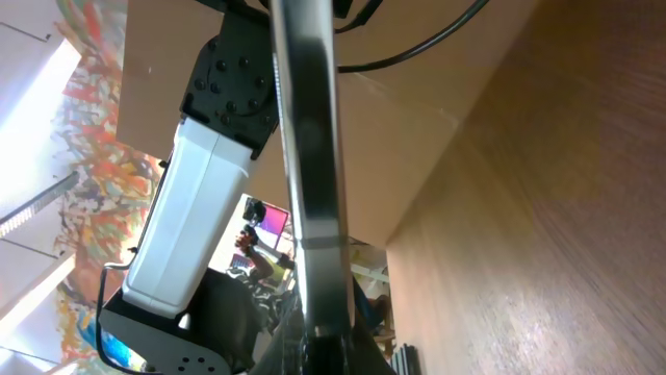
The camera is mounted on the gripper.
The estimated depth of the phone at pixel 309,136 from the camera is six centimetres.
The distance between the lens and the surface at 212,179 is twenty-four centimetres.
Seen from the camera, the surface at 446,239 lies at a depth of sixty-four centimetres.
From where the picture was taken, the surface at 577,169 is about forty-one centimetres away.
The surface at 545,275 is at a depth of forty centimetres.
Comparing the surface at 248,97 with the surface at 138,279, the nearer to the camera is the surface at 248,97.
